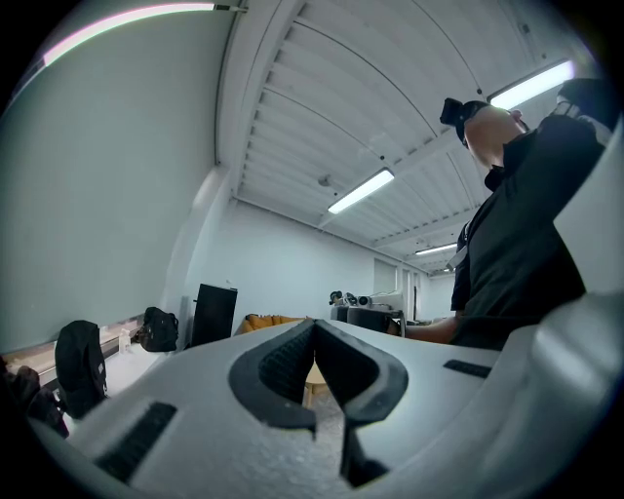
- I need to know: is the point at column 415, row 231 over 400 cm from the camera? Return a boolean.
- False
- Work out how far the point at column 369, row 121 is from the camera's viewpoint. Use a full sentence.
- In camera coordinates, the point at column 369, row 121 has a depth of 123 cm.
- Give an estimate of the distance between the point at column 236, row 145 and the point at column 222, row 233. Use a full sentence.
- The Euclidean distance from the point at column 236, row 145 to the point at column 222, row 233 measures 153 cm.
